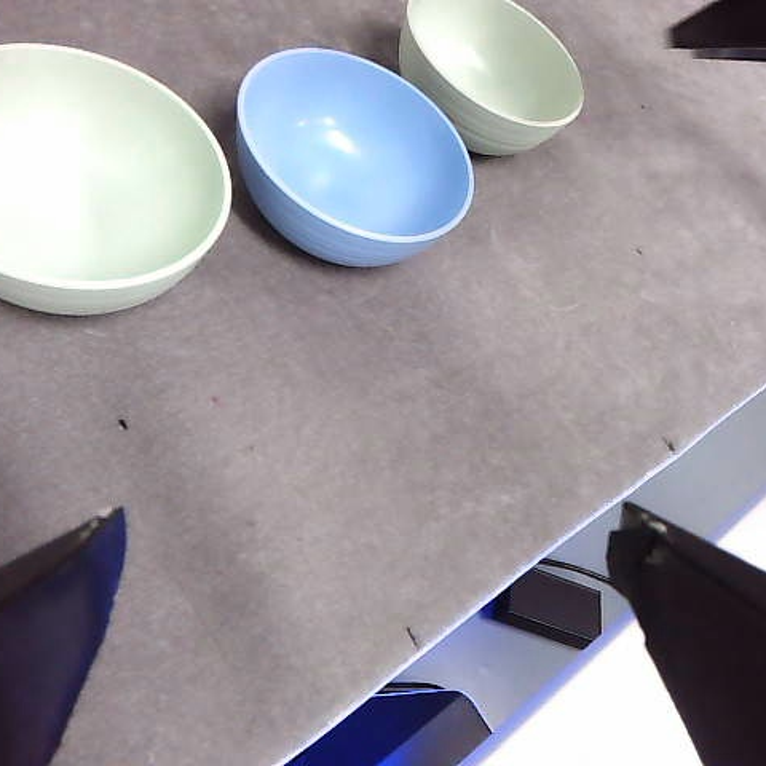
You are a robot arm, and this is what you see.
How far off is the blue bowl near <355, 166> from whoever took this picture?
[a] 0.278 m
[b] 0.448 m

b

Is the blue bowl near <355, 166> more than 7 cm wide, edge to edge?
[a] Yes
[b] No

a

